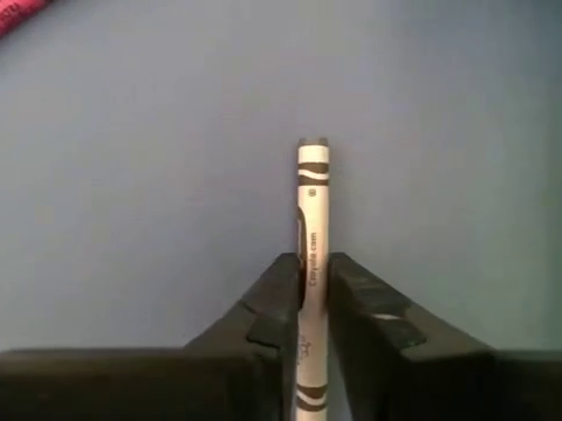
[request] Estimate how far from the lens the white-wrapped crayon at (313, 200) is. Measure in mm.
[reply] 103
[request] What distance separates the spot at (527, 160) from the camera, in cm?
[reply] 11.3
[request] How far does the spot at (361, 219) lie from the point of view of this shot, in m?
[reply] 0.110
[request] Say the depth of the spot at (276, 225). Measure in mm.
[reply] 109
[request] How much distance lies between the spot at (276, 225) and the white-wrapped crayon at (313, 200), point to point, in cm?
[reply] 1.3
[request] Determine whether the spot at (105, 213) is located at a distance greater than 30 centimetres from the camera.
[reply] nope
